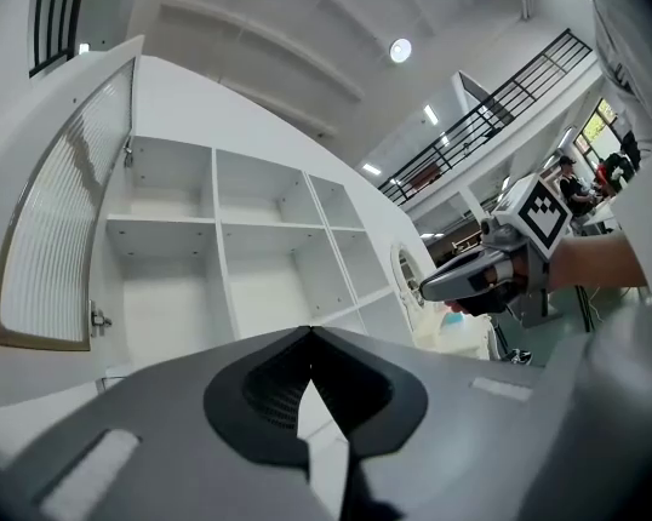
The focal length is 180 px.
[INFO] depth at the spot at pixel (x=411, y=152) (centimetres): 526
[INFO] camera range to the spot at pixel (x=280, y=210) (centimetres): 89
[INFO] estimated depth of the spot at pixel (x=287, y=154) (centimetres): 115
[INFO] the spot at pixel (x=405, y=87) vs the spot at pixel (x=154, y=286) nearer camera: spot at pixel (x=154, y=286)
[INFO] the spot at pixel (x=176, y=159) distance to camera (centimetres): 45
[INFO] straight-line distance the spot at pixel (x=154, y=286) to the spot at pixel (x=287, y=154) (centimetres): 115
